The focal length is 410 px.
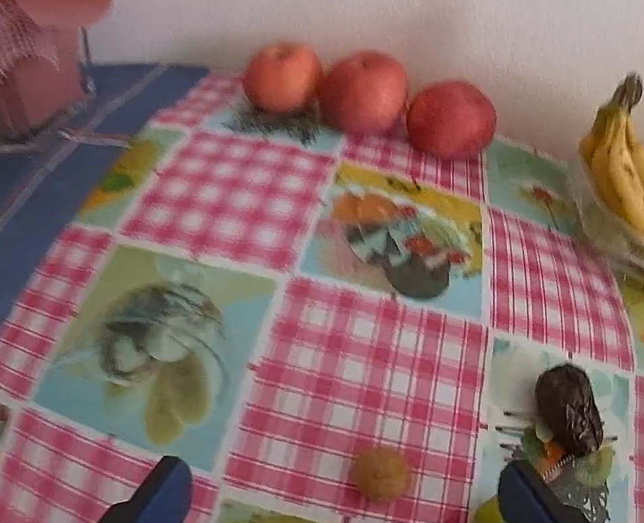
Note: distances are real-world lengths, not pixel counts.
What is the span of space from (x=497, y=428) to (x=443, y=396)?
0.036 meters

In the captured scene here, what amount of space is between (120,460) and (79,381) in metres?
0.051

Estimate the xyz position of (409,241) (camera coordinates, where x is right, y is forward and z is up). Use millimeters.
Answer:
(57, 265, 14)

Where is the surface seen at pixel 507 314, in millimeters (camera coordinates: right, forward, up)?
(116, 238, -30)

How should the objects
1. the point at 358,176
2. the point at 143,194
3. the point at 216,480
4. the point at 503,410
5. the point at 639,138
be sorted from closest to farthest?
the point at 216,480
the point at 503,410
the point at 143,194
the point at 358,176
the point at 639,138

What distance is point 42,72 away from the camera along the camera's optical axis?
0.929 ft

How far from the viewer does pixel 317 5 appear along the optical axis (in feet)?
1.155

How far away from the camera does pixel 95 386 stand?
0.610 feet

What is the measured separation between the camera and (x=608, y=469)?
0.589 ft

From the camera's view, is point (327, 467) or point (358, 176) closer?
point (327, 467)

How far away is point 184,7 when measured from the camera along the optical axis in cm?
37.4

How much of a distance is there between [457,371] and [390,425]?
0.052 meters

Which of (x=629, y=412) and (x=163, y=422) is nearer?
(x=163, y=422)

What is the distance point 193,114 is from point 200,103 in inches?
1.09

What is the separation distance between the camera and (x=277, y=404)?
0.192m

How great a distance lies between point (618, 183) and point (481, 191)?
11.6cm

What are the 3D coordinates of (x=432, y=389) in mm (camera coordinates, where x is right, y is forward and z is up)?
(59, 204, -67)

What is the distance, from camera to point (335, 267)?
246mm

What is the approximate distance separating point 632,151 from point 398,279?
230mm

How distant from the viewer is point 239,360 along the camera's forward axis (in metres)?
0.205

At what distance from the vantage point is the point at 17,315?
0.678 feet

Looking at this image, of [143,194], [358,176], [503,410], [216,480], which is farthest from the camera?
[358,176]

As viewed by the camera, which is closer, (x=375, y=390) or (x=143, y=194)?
(x=375, y=390)
